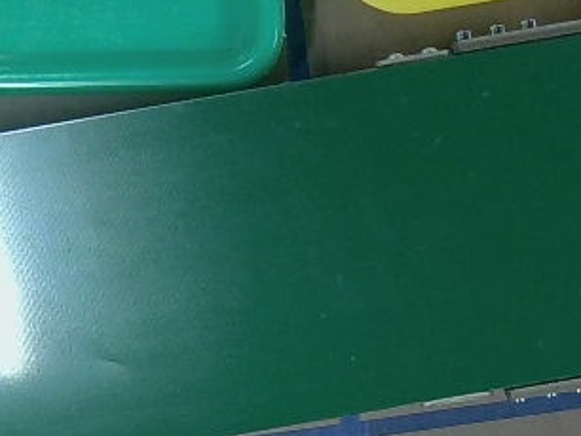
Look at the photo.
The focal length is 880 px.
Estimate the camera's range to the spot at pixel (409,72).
382 millimetres
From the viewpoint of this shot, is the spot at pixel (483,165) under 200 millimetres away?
No
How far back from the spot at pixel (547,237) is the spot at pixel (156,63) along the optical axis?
67 millimetres
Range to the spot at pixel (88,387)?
404 millimetres
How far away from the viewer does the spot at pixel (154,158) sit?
395 millimetres
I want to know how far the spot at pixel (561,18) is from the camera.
442 millimetres
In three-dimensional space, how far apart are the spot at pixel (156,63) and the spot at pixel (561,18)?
201 millimetres
